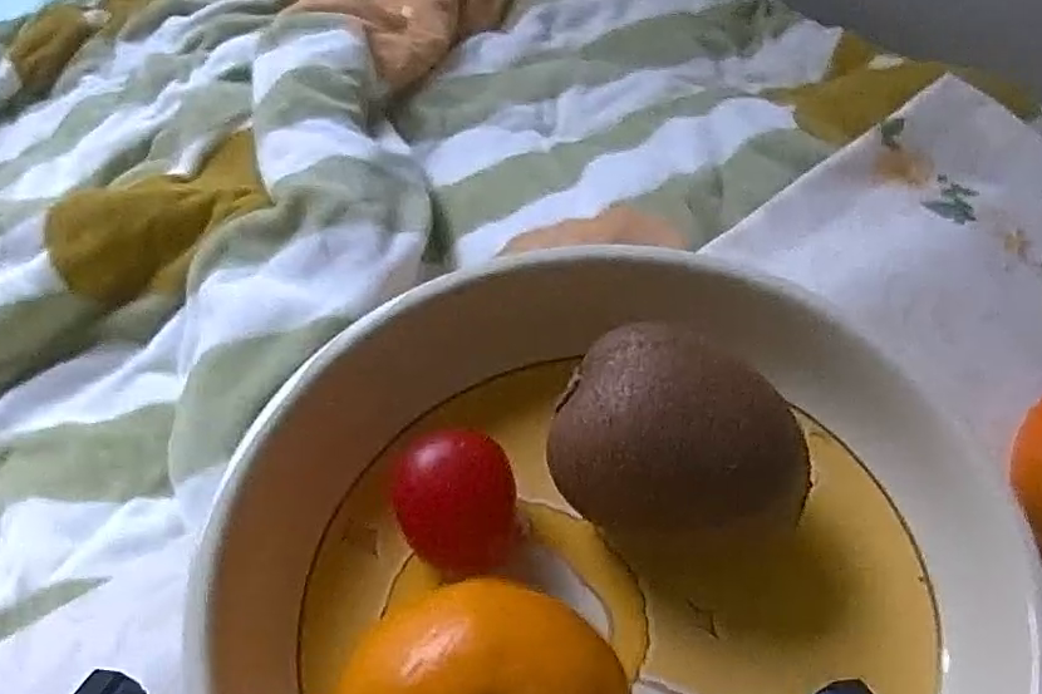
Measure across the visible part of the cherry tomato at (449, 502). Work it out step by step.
Physical span: about 2.9 cm
Endpoints: (392, 505), (515, 500)
Span in pixels = sqrt((515 - 392)^2 + (505 - 500)^2) = 123 px
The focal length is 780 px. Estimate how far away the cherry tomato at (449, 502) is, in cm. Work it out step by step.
Depth = focal length * physical span / span in pixels = 780 * 2.9 / 123 = 18.4 cm
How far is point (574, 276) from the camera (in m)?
0.208
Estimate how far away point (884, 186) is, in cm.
28.4
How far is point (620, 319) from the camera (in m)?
0.213
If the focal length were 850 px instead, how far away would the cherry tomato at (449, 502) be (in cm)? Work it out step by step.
Depth = focal length * physical span / span in pixels = 850 * 2.9 / 123 = 20.0 cm
